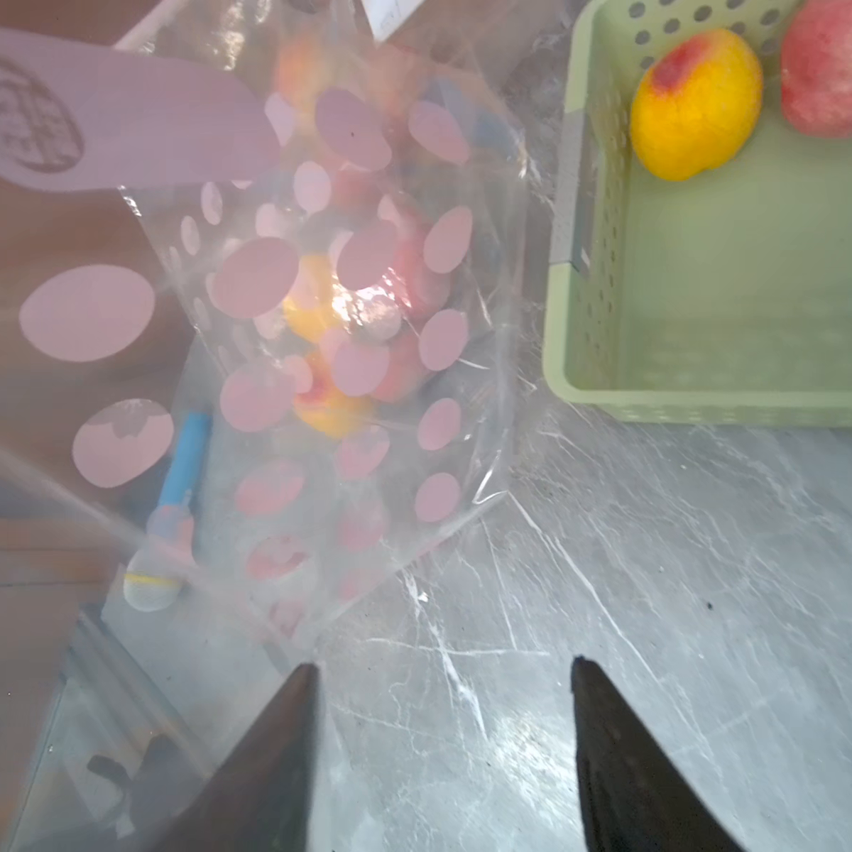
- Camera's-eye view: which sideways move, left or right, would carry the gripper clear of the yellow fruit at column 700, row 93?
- left
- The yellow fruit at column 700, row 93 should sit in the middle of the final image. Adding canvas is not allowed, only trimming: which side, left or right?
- left
